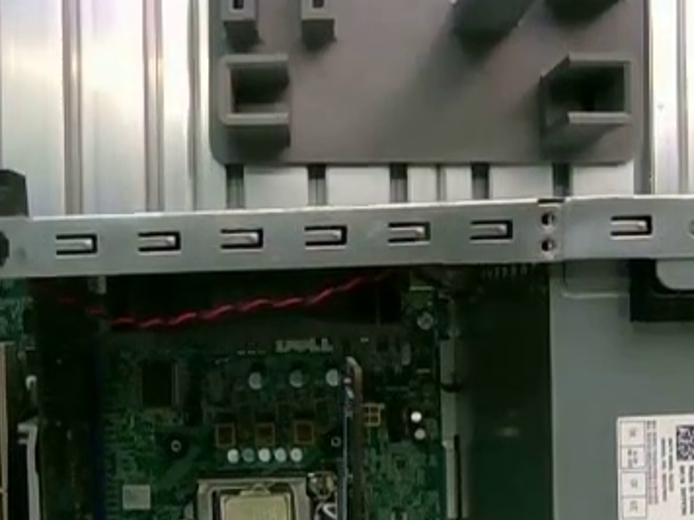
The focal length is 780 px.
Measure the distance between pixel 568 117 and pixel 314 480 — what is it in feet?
0.646

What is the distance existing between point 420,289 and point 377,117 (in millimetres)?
85

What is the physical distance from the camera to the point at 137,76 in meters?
0.374

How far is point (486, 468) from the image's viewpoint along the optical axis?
0.312 metres

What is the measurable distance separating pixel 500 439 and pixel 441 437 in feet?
0.254

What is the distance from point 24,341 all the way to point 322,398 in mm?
142

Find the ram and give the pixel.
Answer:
[355, 485]

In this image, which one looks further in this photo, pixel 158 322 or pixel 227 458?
pixel 227 458

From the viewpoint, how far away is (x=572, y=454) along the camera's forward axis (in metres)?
0.221

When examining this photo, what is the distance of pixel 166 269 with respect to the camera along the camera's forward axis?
20.3cm

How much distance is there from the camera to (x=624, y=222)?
0.693ft

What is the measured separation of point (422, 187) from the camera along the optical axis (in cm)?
38.1

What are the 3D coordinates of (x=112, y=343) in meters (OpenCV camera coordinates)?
(-0.110, 0.039, 0.355)

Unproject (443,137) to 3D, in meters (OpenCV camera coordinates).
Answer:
(0.046, -0.058, 0.378)

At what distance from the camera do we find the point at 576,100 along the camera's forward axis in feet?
1.214

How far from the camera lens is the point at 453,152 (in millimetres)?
378

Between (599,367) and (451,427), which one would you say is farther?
(451,427)

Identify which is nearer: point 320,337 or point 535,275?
point 535,275
